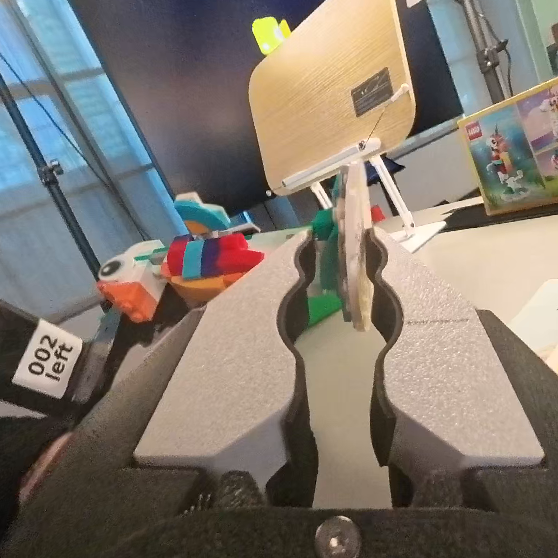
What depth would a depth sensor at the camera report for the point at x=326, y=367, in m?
roughly 0.34 meters

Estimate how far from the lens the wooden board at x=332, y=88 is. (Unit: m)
roughly 0.58 meters

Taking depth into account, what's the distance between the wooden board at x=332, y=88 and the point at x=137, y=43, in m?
roughly 1.19 meters

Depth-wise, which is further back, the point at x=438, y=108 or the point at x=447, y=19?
the point at x=447, y=19

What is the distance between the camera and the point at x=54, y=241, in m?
roughly 2.72 meters

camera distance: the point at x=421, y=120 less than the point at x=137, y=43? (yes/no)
no

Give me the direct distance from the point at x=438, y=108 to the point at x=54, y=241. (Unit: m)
roughly 2.44 meters

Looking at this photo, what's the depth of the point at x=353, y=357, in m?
roughly 0.34 meters

